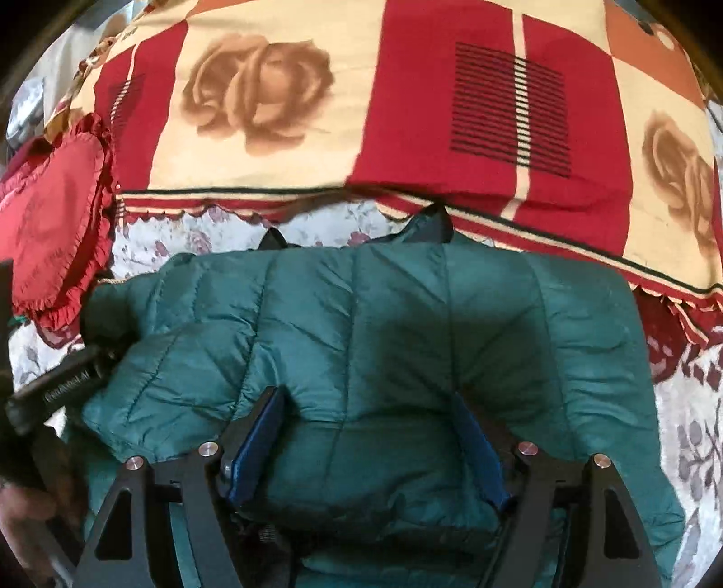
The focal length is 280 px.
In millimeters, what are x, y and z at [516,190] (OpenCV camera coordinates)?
(129, -110, 193)

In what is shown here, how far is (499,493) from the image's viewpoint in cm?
6.1

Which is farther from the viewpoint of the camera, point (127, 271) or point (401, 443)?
point (127, 271)

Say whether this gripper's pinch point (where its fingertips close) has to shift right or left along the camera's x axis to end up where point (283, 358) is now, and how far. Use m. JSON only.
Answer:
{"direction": "left", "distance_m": 0.037}

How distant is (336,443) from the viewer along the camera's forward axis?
100 mm

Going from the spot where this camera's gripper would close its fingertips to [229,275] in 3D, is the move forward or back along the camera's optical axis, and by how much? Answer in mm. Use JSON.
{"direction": "forward", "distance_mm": 20}

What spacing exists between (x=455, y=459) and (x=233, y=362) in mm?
105

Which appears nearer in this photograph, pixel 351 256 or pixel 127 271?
pixel 351 256

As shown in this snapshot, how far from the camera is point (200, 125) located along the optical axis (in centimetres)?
21.9

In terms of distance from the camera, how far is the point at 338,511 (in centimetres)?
8.0

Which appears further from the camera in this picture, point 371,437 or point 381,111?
point 381,111

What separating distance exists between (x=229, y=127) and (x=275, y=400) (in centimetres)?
28.3

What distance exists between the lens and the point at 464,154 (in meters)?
0.193

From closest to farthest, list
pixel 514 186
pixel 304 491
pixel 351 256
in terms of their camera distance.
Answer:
1. pixel 304 491
2. pixel 351 256
3. pixel 514 186

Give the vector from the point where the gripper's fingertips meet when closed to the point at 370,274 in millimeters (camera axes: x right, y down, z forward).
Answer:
(2, -59, 5)

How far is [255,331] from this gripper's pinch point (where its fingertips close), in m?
0.062

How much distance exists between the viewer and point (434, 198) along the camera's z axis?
210 millimetres

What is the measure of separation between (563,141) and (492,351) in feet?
0.754

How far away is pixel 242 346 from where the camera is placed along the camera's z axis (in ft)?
0.410

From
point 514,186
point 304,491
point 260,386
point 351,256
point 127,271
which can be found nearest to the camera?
point 304,491

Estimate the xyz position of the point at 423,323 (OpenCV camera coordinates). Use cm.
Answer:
(2.5, 0.1, 11.9)

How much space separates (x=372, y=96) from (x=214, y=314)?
0.725 feet

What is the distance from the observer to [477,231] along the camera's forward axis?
0.219 meters

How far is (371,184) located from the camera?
20.9 cm

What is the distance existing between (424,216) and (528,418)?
0.171 m

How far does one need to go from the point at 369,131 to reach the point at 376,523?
0.262 m

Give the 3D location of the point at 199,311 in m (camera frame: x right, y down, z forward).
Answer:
(-0.095, -0.005, 0.140)
